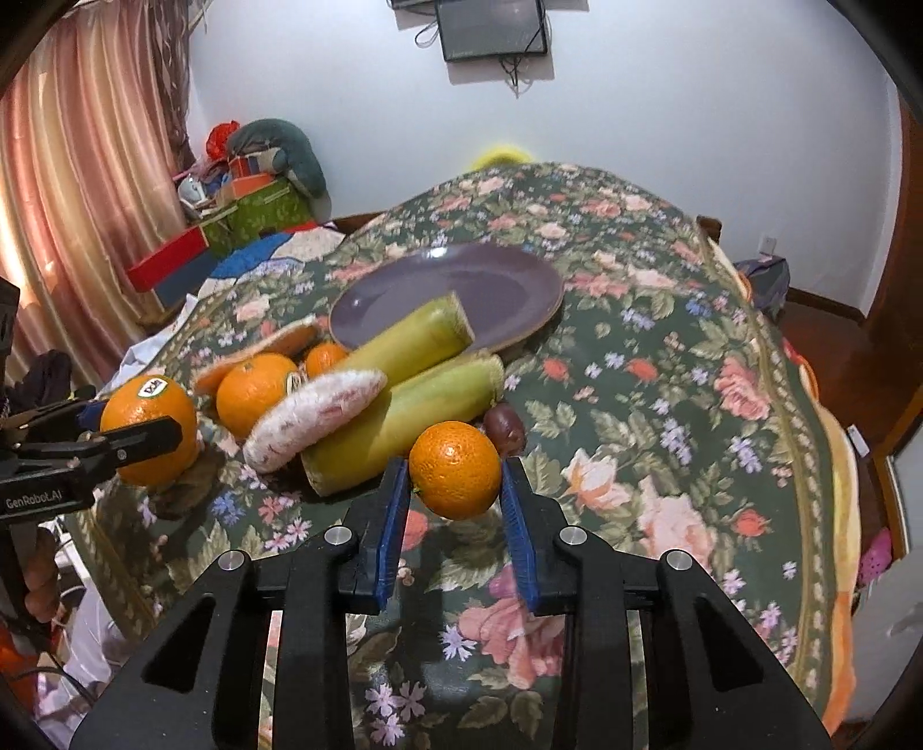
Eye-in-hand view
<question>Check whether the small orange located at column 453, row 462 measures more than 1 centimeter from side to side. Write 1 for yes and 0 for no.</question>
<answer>1</answer>
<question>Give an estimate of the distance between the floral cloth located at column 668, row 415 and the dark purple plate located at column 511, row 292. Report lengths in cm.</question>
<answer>16.5 centimeters.</answer>
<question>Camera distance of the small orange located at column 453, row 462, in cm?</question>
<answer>10.7 centimeters.</answer>
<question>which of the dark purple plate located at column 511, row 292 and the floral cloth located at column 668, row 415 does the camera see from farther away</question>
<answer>The dark purple plate.</answer>
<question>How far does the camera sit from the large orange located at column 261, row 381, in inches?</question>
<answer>7.6 inches.</answer>
